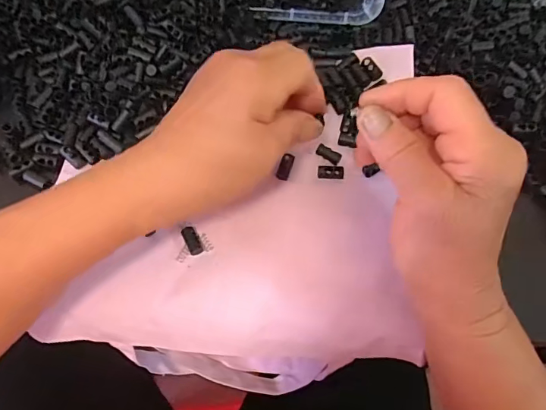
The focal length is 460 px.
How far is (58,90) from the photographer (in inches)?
13.58

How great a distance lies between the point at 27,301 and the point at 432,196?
0.210 metres

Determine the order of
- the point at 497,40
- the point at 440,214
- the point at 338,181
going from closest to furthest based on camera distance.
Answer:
1. the point at 440,214
2. the point at 338,181
3. the point at 497,40

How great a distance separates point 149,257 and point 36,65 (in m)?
0.193

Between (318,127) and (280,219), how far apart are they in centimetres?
6.7

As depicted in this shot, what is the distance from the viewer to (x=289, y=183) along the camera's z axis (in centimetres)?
32.6

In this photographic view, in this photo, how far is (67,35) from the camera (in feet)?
1.173

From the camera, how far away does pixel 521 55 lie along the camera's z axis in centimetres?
34.8

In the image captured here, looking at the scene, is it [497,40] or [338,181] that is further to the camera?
[497,40]

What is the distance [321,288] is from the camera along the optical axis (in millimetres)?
284

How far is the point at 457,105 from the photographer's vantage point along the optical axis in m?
0.216

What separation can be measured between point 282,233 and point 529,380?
0.159 metres

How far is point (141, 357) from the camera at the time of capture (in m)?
0.351

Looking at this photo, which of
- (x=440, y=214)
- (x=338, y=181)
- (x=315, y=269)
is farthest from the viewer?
(x=338, y=181)

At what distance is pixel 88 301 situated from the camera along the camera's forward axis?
11.17 inches

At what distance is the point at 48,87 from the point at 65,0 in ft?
0.242

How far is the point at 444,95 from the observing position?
21.9 cm

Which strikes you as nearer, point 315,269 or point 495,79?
point 315,269

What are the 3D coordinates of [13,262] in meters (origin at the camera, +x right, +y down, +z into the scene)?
(-0.124, 0.027, 0.218)

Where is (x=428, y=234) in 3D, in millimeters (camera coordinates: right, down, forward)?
(73, 14, 217)

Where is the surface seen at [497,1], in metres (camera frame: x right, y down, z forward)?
(0.187, -0.168, 0.380)

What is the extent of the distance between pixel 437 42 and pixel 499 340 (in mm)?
237
